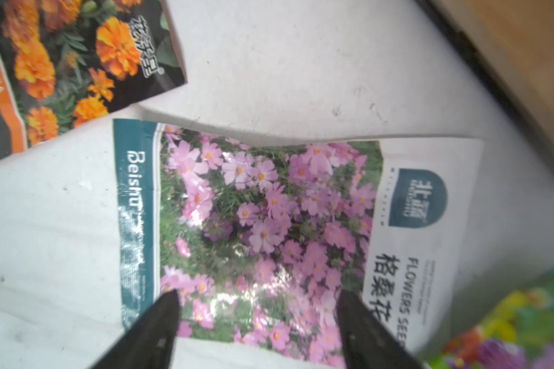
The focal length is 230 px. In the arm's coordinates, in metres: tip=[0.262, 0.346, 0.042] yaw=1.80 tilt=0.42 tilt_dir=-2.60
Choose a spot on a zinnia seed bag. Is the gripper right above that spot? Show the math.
Zinnia seed bag: pixel (254, 228)
Going straight down, the gripper lands at: (265, 282)
Gap right in the image ≈ -0.006 m
Gap up in the image ≈ 0.025 m
Image right, in the arm's axes = (cos(yaw), sin(yaw)) = (cos(1.80), sin(1.80)) = (-0.227, 0.974)
Image up, in the arm's axes = (-sin(yaw), cos(yaw)) = (-0.974, -0.227)
Move = gap right * image right + gap up * image up = -0.006 * (-0.227, 0.974) + 0.025 * (-0.974, -0.227) = (-0.023, -0.012) m
New position = tip + move = (0.262, 0.346) + (-0.023, -0.012) = (0.239, 0.334) m
Length of the move = sqrt((-0.023)^2 + (-0.012)^2) = 0.026 m
Lined up (within 0.02 m)? 0.026 >= 0.02, so no
